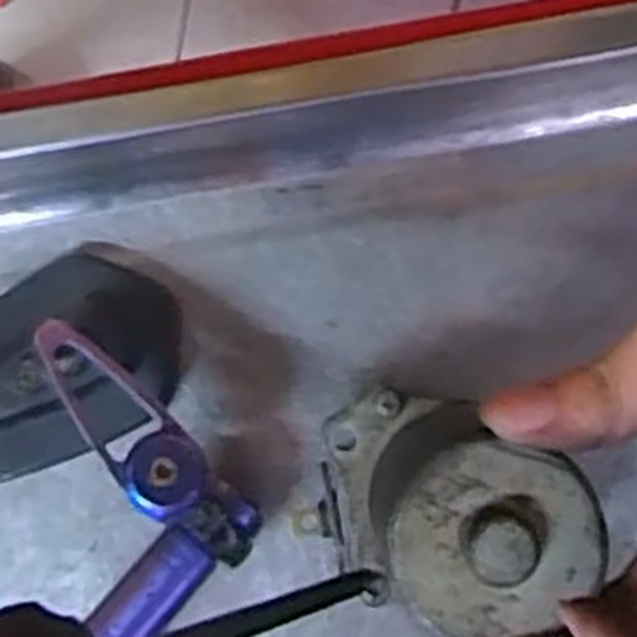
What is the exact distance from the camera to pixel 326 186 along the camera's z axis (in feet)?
1.179

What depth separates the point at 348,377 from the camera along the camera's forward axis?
1.176 ft

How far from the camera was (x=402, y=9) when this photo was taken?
0.775 metres

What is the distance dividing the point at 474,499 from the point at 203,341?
0.441 feet

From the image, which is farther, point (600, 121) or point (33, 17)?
point (33, 17)

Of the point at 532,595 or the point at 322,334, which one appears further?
the point at 322,334

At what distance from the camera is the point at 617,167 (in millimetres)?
355

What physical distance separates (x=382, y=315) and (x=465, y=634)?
132 mm

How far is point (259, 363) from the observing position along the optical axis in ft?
1.175

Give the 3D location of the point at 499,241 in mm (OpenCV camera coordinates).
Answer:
(60, -26, 358)

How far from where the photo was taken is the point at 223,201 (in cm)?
35.8

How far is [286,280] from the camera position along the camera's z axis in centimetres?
36.0

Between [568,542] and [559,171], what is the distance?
14.7 centimetres

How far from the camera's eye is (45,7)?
31.53 inches

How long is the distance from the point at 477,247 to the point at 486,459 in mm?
122

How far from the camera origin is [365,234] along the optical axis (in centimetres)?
36.0

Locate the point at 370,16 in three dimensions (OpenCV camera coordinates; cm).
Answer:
(3.9, -22.5, 78.1)

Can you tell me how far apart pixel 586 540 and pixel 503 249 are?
0.131 meters

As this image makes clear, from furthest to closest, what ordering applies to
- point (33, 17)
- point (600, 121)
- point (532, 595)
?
point (33, 17) → point (600, 121) → point (532, 595)

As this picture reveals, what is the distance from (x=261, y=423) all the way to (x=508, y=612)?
0.418ft

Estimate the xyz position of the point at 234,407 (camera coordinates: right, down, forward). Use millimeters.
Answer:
(-27, 28, 355)

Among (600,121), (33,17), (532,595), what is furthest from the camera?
(33,17)

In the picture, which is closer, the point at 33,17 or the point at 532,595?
the point at 532,595
